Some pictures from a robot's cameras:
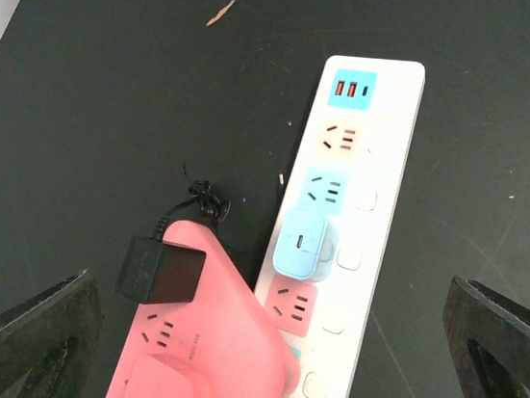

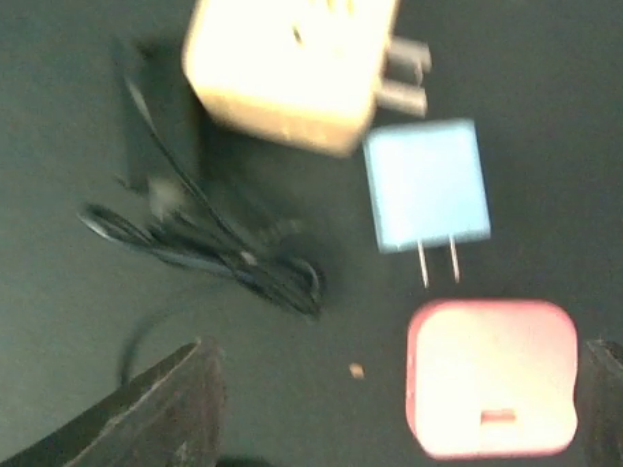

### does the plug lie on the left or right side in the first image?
left

